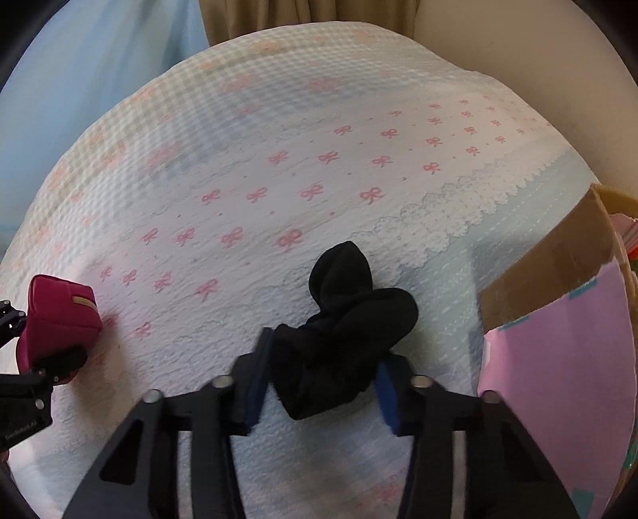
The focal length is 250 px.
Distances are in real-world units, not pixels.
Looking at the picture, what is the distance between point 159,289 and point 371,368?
14.2 centimetres

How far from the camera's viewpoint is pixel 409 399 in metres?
0.071

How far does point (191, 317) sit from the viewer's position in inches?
5.24

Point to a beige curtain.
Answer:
(311, 15)

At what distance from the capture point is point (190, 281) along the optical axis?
143 millimetres

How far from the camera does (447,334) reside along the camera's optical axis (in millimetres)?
118

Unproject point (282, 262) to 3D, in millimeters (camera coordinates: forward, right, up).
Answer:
(142, -21, 6)

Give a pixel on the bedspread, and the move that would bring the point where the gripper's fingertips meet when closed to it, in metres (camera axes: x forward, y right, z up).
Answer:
(319, 159), offset (0.043, 0.000, 0.122)

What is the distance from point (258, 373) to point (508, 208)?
7.91 inches

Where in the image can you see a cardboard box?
[558,279]

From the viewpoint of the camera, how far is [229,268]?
0.143 m

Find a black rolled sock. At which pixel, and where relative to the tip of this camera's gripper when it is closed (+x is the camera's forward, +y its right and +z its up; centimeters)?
[347,323], offset (-2.3, 1.2, 1.4)

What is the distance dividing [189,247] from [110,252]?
0.325 ft

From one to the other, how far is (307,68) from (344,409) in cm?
37.8

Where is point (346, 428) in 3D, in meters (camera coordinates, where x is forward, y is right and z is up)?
(0.105, 0.014, -0.078)

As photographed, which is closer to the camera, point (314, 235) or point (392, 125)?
point (314, 235)

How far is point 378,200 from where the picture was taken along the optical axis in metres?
0.153

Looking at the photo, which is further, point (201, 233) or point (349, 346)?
point (201, 233)

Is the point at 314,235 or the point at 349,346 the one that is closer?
the point at 349,346

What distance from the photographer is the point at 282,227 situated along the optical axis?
0.151 metres

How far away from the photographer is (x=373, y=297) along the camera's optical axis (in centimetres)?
11.2
